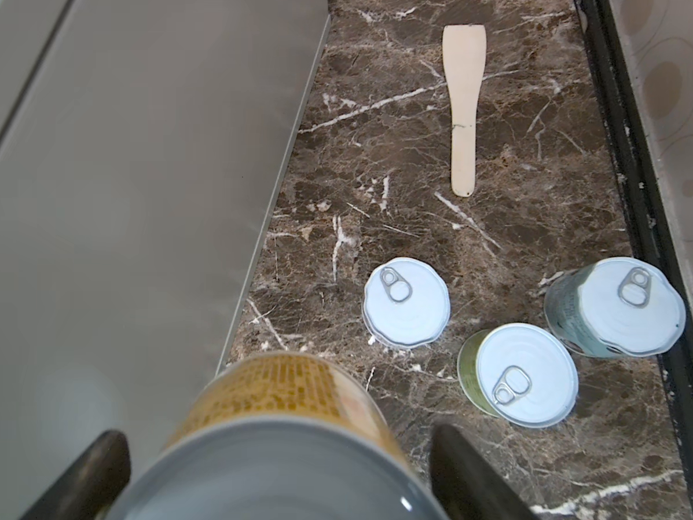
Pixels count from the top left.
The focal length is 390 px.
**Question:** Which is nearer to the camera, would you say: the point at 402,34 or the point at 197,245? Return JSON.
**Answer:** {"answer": "point at 197,245"}

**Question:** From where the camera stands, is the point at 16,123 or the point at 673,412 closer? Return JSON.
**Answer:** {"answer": "point at 16,123"}

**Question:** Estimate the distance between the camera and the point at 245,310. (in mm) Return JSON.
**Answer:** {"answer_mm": 427}

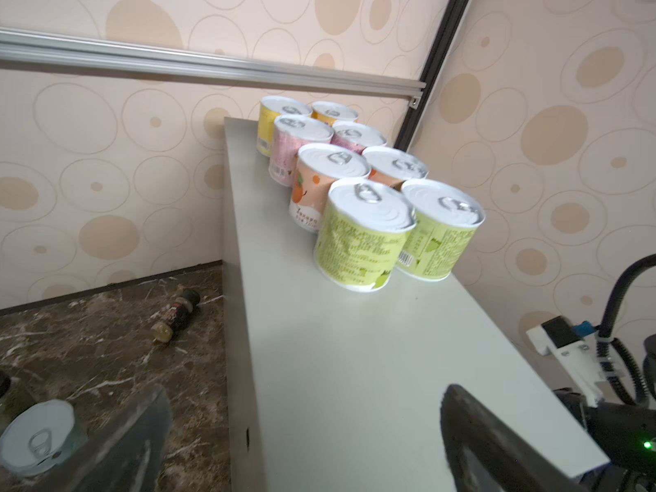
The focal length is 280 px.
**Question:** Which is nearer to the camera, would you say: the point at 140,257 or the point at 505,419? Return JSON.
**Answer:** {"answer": "point at 505,419"}

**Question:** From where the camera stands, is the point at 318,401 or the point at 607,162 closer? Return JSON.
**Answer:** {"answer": "point at 318,401"}

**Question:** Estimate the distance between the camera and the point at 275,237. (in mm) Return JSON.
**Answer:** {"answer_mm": 265}

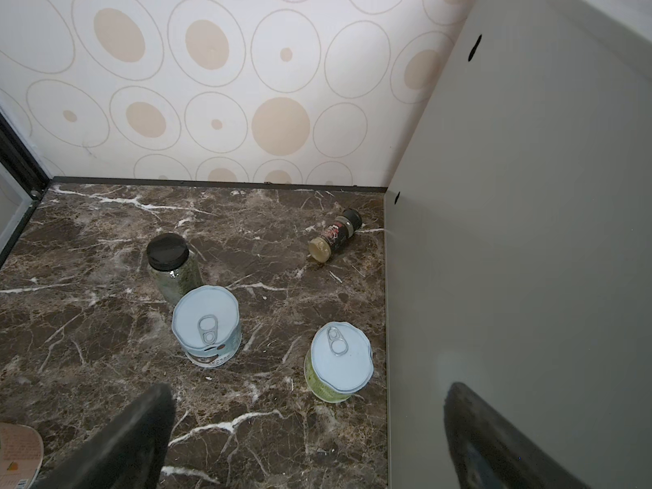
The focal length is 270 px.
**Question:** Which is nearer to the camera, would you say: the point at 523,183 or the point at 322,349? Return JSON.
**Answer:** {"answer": "point at 523,183"}

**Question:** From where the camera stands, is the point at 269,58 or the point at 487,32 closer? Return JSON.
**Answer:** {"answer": "point at 487,32"}

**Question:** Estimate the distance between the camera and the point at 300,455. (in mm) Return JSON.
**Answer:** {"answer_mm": 305}

